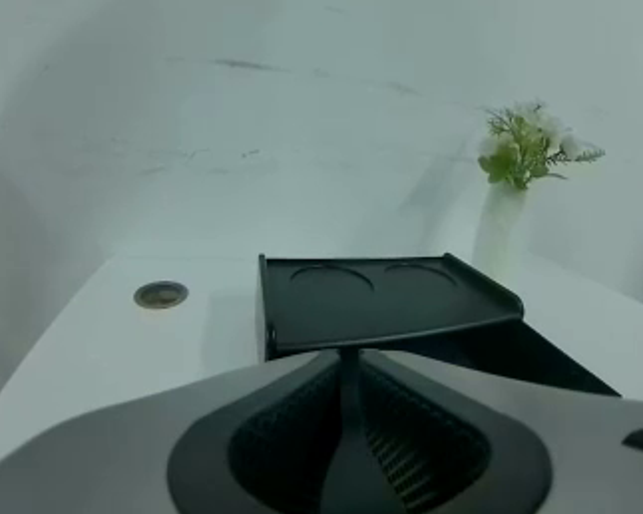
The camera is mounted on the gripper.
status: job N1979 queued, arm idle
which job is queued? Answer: The queued job is N1979.
I want to know how far the box seen at (x=381, y=299) is from the round grommet seen at (x=162, y=295). Give it in cm. Answer: 26.4
distance from camera to the point at (x=275, y=100), in cm? Answer: 38.8
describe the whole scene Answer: A white surface sits against a pale, scuffed wall, with a black box-like item with an open drawer or lower tray in the middle. A white vase of white flowers and greenery stands to the right, and a round fitting is set into the surface on the left. Part of the gripper fills the bottom of the view.
What is the distance between the camera and the point at (x=148, y=369), in cm? Answer: 25.4
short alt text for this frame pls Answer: Gripper facing a black box on a white table
How far is the box seen at (x=381, y=299) from where the picture was taken, in cm? Answer: 26.6
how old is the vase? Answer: Can't tell from a photo.
